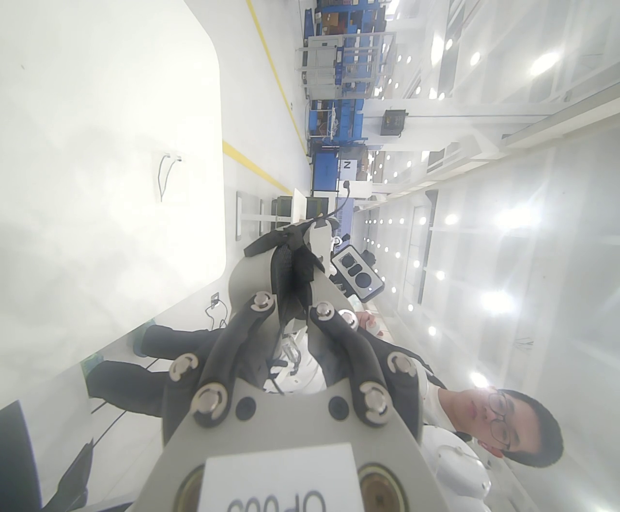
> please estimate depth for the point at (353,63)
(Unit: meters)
4.49
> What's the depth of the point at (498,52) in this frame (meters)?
4.04
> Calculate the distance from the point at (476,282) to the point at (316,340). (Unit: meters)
5.68
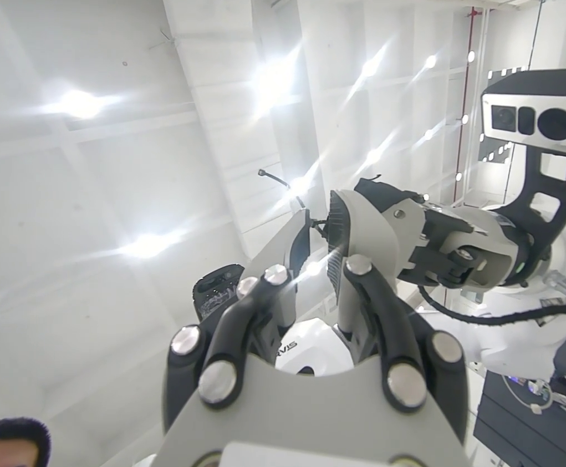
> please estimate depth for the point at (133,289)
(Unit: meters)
2.64
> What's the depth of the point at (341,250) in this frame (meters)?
0.12
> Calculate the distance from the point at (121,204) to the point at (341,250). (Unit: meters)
2.61
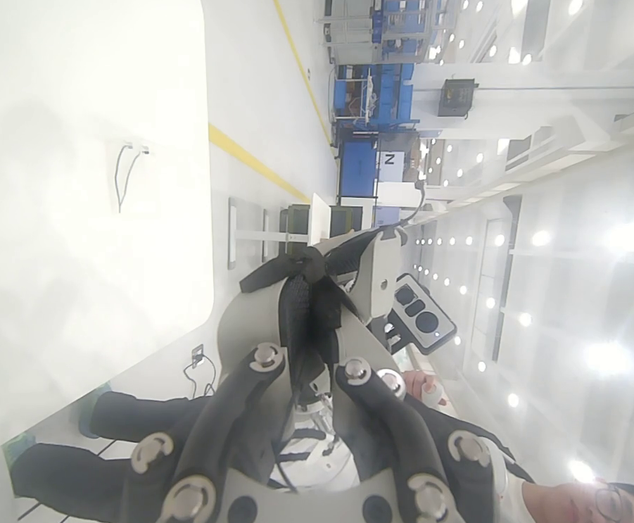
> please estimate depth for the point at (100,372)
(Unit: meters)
0.39
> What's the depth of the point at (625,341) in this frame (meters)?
3.81
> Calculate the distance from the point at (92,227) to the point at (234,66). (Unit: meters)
2.25
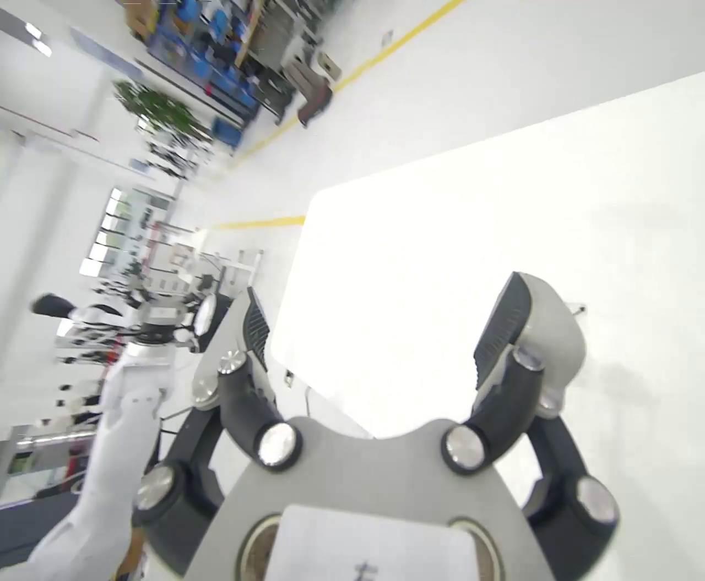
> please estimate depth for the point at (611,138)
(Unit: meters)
0.33
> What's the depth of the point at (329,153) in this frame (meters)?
2.33
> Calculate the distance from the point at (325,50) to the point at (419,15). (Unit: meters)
1.64
